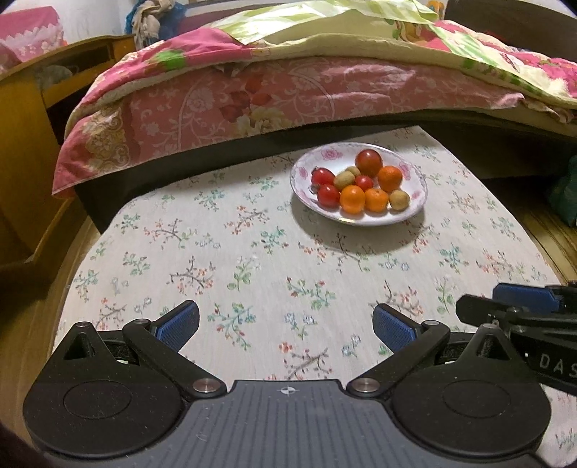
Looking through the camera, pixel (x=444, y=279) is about 0.26 meters away.
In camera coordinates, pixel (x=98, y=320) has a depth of 0.25 meters.
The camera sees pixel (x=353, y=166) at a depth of 0.36 meters.
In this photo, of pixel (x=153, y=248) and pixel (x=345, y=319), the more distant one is pixel (x=153, y=248).
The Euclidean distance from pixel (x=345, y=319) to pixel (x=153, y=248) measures 0.25 meters.
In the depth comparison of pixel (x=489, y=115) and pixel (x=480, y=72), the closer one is pixel (x=480, y=72).
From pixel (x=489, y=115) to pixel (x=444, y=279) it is 0.50 meters.
